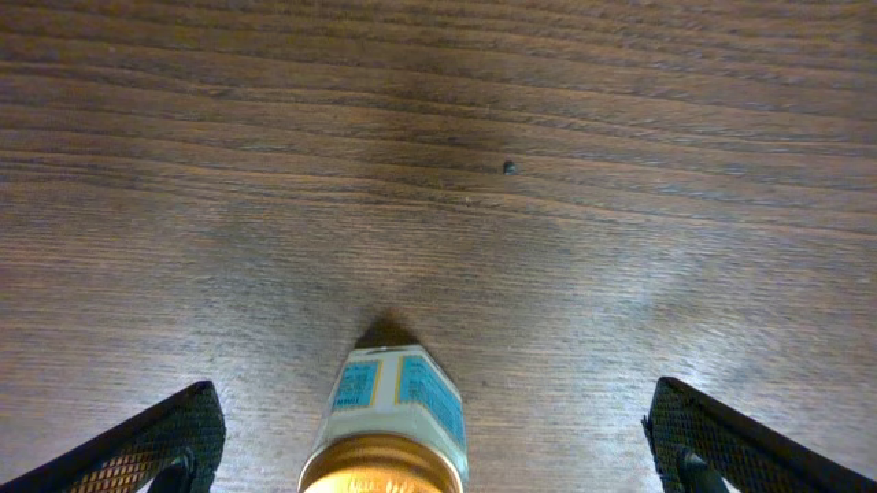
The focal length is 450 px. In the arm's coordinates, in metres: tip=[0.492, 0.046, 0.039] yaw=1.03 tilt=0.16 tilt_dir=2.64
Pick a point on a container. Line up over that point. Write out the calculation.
Container: pixel (391, 436)
Where the gripper would land: (438, 310)
Offset right in the image: about -0.010 m
Offset up in the image: about -0.012 m
Image right, in the arm's axes = (cos(yaw), sin(yaw)) = (cos(1.03), sin(1.03)) = (0.515, 0.857)
Image up, in the arm's axes = (-sin(yaw), cos(yaw)) = (-0.857, 0.515)
Move = offset right * image right + offset up * image up = -0.010 * (0.515, 0.857) + (-0.012) * (-0.857, 0.515) = (0.005, -0.015) m
Target = tip + move = (0.492, 0.046) + (0.005, -0.015) = (0.497, 0.031) m
Distance to move = sqrt(0.005^2 + (-0.015)^2) = 0.016 m
Lined up already (within 0.02 m)? 0.016 < 0.02, so yes
